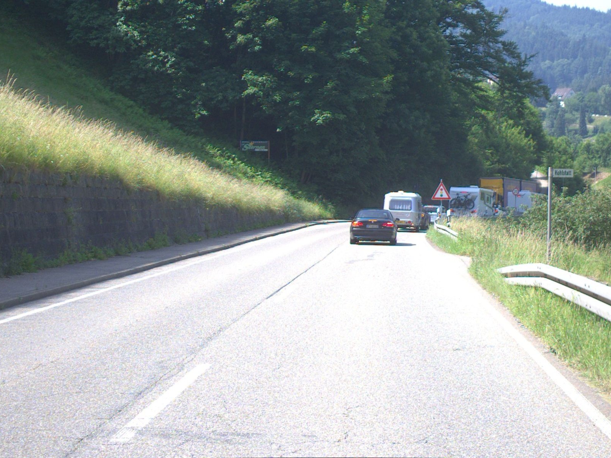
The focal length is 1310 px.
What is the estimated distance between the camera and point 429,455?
26.6ft

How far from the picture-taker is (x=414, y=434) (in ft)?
28.9

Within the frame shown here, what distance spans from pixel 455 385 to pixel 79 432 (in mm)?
3631

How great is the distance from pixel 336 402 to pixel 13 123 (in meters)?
16.4

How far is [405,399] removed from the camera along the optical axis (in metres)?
10.5

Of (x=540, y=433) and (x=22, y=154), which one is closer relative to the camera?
(x=540, y=433)

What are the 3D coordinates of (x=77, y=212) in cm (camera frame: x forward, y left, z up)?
(2930, 509, 37)

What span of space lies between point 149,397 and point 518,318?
8.30 m

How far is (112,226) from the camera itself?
106ft

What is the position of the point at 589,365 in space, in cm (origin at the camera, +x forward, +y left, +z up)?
(1203, -261, -125)

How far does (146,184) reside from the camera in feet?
121

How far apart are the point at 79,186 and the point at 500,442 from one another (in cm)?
2243

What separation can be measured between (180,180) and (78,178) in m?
13.2

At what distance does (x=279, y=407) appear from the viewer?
32.6 feet

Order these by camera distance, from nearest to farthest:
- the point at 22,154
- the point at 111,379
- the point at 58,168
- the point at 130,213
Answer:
the point at 111,379
the point at 22,154
the point at 58,168
the point at 130,213

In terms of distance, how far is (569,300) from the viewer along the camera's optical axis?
1510 cm

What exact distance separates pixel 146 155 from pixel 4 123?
38.3 feet

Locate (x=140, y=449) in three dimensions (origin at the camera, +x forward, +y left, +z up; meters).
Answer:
(8.20, 1.03, -1.37)

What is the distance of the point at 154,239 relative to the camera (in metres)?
37.3

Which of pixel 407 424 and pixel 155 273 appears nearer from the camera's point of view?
pixel 407 424

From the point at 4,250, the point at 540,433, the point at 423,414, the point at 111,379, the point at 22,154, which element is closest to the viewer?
the point at 540,433

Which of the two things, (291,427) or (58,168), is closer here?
(291,427)

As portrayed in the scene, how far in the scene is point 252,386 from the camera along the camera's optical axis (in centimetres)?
1107
